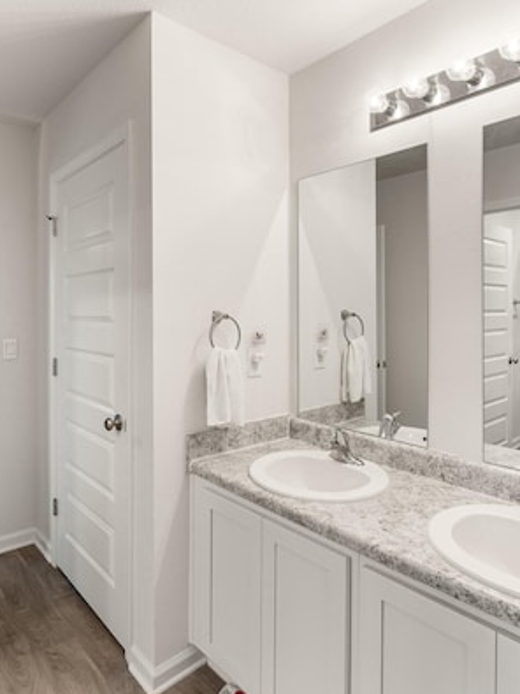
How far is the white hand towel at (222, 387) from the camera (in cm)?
184.0
